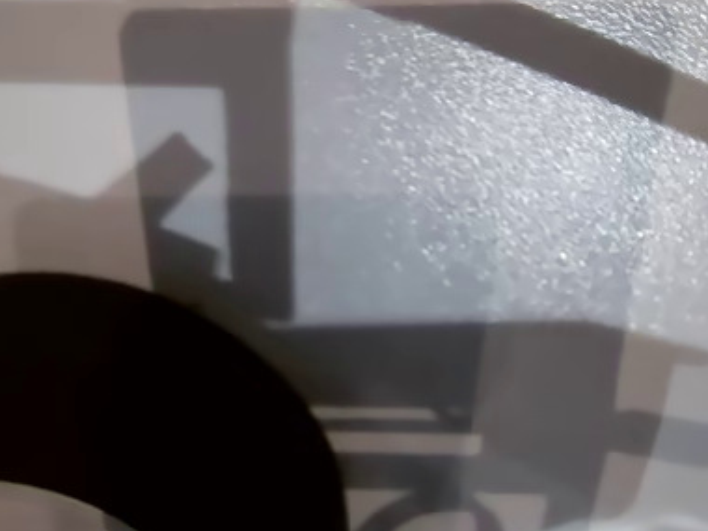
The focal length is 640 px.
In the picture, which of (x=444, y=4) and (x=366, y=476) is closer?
(x=444, y=4)

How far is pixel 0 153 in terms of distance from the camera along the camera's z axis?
91 millimetres

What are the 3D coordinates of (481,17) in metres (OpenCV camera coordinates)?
(0.016, -0.031, 0.082)

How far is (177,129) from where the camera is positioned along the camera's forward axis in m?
0.089

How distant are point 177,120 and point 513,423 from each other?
0.234ft

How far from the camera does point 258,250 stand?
0.316ft

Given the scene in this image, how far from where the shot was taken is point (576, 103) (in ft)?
0.281

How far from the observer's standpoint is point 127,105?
0.288ft

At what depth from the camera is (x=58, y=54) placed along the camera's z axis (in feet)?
0.280

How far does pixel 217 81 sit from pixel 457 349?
0.054 metres

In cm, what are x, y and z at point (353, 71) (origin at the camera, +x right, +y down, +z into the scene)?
(0.0, -2.6, 8.5)

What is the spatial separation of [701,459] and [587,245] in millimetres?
45

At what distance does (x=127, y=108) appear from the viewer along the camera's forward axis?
8.8 centimetres

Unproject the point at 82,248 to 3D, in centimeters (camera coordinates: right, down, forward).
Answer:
(-4.1, -0.3, 9.7)

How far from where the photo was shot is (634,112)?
86mm

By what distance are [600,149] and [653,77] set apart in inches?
0.43

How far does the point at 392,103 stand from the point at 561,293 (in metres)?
0.038

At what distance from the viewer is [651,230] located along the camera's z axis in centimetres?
9.3

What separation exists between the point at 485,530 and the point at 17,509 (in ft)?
0.265
